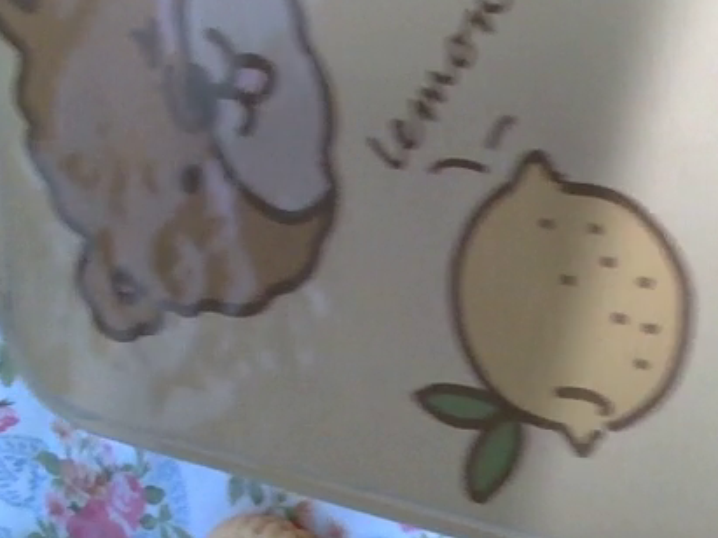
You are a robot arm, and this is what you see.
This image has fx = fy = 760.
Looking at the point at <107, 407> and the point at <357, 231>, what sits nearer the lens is the point at <357, 231>.
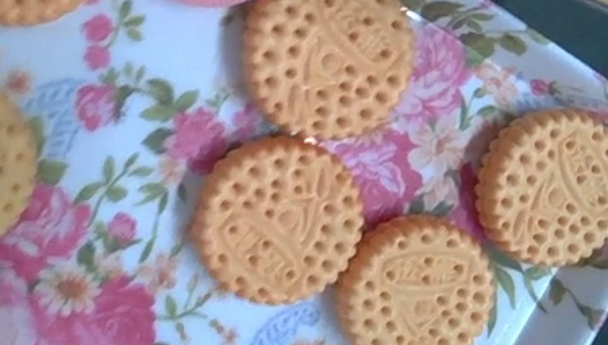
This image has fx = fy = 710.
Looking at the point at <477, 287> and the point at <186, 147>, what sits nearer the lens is the point at <186, 147>.
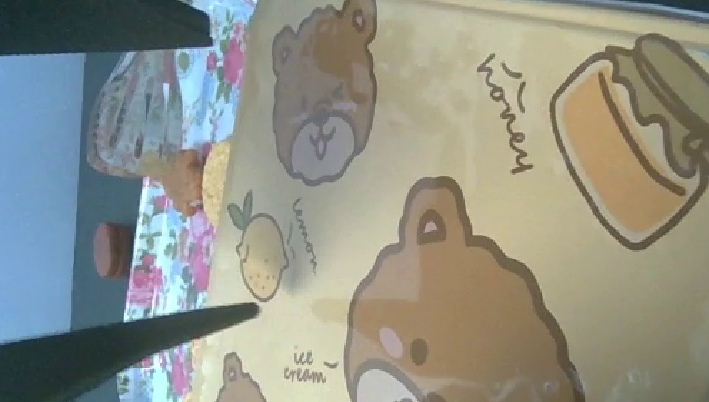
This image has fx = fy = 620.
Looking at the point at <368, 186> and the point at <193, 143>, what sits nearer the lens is the point at <368, 186>.
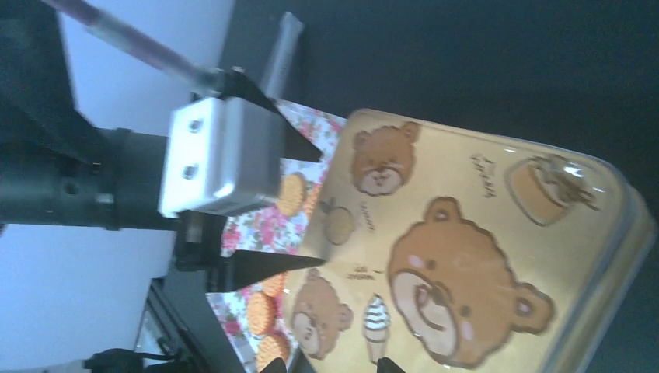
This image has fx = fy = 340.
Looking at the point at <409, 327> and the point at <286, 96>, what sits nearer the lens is the point at <409, 327>.
